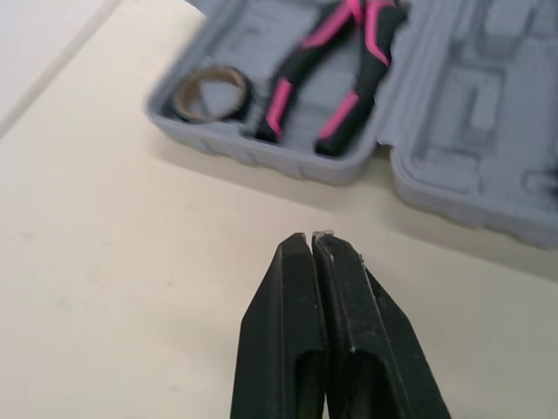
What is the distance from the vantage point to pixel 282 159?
5.87 inches

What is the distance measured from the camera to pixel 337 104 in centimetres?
17.4

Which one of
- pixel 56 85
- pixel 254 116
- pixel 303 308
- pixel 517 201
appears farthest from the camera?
pixel 56 85

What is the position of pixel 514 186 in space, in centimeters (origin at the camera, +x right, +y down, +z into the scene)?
(9.6, -0.9, 13.8)

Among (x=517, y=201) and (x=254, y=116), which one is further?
(x=254, y=116)

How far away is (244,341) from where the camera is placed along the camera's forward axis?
0.06 meters

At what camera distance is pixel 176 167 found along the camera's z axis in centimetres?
18.7

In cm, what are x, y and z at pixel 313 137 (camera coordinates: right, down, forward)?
(1.6, -3.5, 16.8)

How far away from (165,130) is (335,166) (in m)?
0.09

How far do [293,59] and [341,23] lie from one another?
0.04 m

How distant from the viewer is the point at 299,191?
163 mm

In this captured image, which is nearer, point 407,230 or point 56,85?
point 407,230

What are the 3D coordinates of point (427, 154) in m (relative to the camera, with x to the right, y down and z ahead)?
(0.064, -0.024, 0.148)

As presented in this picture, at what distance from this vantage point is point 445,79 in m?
0.16

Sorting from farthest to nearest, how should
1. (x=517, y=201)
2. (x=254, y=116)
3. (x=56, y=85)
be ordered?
(x=56, y=85)
(x=254, y=116)
(x=517, y=201)

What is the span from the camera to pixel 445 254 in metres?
0.14

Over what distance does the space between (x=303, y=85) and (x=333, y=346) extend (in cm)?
15.1

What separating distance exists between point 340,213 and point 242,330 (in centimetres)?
10.0

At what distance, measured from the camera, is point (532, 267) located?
12.9 cm

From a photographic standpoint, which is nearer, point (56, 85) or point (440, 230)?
point (440, 230)

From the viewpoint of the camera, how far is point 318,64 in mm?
185

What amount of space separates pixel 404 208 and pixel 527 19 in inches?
4.30

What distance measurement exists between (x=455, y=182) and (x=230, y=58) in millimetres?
144
